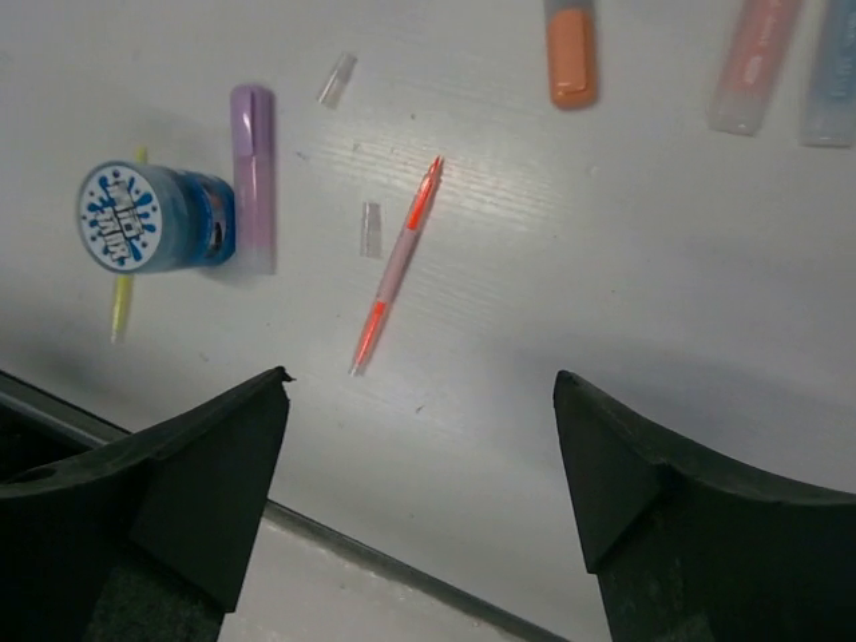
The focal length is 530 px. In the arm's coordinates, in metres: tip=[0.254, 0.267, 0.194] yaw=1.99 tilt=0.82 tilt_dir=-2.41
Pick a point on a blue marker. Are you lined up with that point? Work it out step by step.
Blue marker: pixel (832, 80)
Where the gripper would land if lowered vertically: (520, 322)
Offset right in the image ~ 0.146 m
Offset up in the image ~ 0.120 m
Image right, in the arm's axes = (cos(yaw), sin(yaw)) = (cos(1.99), sin(1.99)) = (-0.407, 0.913)
Image up, in the arm's axes = (-sin(yaw), cos(yaw)) = (-0.913, -0.407)
Move = offset right * image right + offset up * image up = 0.146 * (-0.407, 0.913) + 0.120 * (-0.913, -0.407) = (-0.169, 0.084) m
Target = tip + move = (0.254, 0.267) + (-0.169, 0.084) = (0.085, 0.351) m
Length of the move = sqrt((-0.169)**2 + 0.084**2) = 0.189 m
Lined up (within 0.02 m)? 0.189 >= 0.02, so no
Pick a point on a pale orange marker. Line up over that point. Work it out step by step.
Pale orange marker: pixel (756, 60)
Where the gripper would land if lowered vertically: (520, 322)
Offset right in the image ~ 0.112 m
Offset up in the image ~ 0.132 m
Image right, in the arm's axes = (cos(yaw), sin(yaw)) = (cos(1.99), sin(1.99)) = (-0.407, 0.913)
Image up, in the arm's axes = (-sin(yaw), cos(yaw)) = (-0.913, -0.407)
Move = offset right * image right + offset up * image up = 0.112 * (-0.407, 0.913) + 0.132 * (-0.913, -0.407) = (-0.166, 0.049) m
Target = tip + move = (0.254, 0.267) + (-0.166, 0.049) = (0.088, 0.316) m
Length of the move = sqrt((-0.166)**2 + 0.049**2) = 0.173 m
Already lined up (within 0.02 m)? 0.173 >= 0.02, so no
